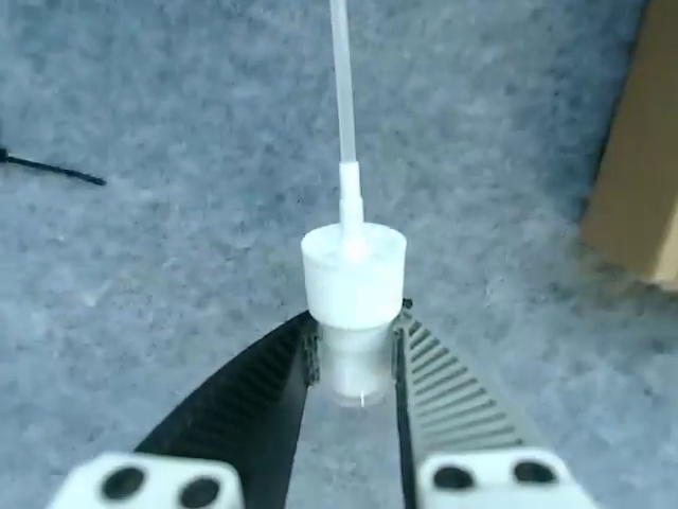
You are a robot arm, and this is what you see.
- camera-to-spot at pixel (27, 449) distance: 194 millimetres
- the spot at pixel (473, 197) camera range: 152 millimetres
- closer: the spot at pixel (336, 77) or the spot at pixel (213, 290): The spot at pixel (336, 77)
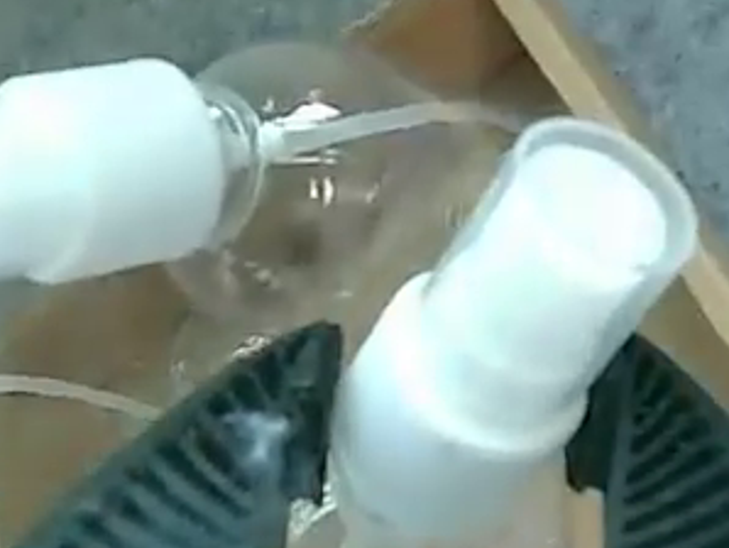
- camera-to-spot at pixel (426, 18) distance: 194 millimetres
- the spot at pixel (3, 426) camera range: 248 millimetres
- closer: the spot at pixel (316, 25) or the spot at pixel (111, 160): The spot at pixel (111, 160)
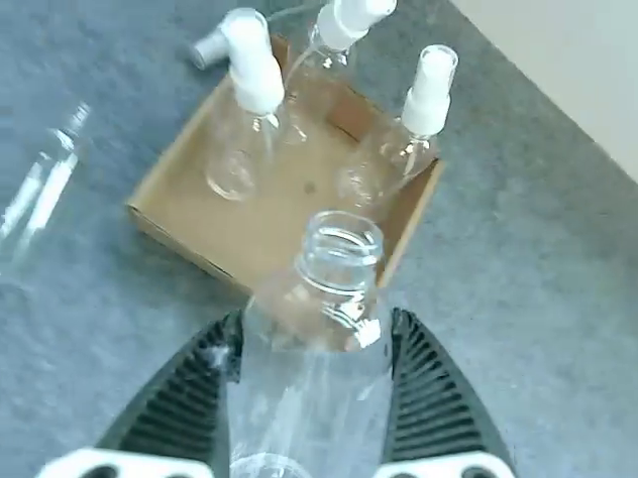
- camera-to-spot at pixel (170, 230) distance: 260 millimetres
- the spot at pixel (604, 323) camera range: 382 millimetres
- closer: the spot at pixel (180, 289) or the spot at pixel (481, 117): The spot at pixel (180, 289)
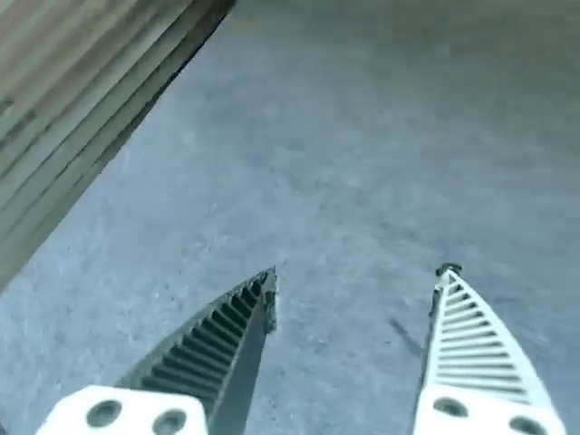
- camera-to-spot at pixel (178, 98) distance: 411 millimetres
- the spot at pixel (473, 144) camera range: 319 millimetres
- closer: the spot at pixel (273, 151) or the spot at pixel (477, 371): The spot at pixel (477, 371)
